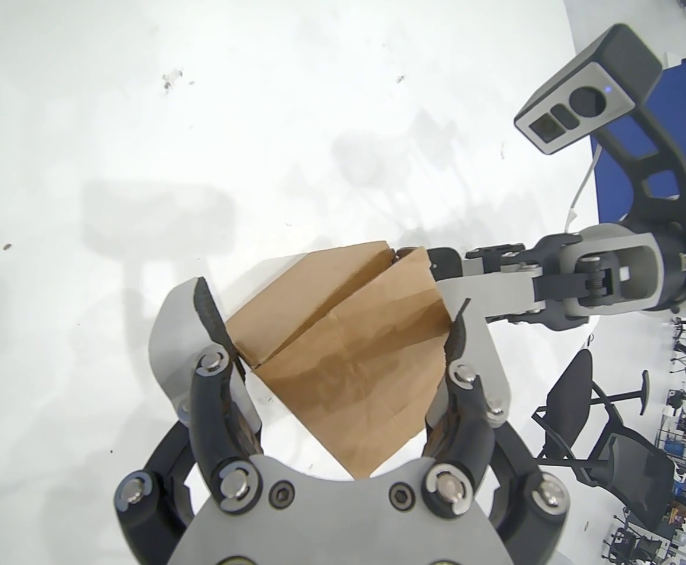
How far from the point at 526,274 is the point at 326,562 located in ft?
0.442

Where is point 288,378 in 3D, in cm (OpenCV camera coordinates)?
(-2.0, 3.5, 10.2)

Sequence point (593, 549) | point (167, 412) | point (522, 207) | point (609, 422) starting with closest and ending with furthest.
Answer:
point (167, 412)
point (522, 207)
point (609, 422)
point (593, 549)

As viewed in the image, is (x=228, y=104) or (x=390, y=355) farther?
(x=228, y=104)

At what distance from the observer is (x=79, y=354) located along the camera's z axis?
0.127 meters

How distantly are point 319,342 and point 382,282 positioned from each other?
3.2 cm

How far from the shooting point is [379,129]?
0.227 meters

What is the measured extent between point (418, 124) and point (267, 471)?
27.4 cm

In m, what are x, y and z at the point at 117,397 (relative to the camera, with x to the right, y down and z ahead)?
(-0.116, 0.058, 0.135)

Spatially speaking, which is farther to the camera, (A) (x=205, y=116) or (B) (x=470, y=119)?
(B) (x=470, y=119)

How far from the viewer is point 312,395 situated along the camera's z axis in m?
0.105

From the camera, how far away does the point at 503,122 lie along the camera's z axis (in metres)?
0.323

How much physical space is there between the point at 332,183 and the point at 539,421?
1463 millimetres

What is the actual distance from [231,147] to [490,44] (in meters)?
0.321

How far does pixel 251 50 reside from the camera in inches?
6.78

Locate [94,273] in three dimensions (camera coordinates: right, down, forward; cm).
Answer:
(-12.1, -0.5, 13.1)

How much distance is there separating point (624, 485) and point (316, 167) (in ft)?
5.481

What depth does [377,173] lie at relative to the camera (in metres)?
0.227

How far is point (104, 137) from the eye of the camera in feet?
0.439

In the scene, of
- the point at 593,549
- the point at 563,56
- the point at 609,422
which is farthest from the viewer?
the point at 593,549

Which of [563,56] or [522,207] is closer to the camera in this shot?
[522,207]

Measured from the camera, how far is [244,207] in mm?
172

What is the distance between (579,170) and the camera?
0.448 meters
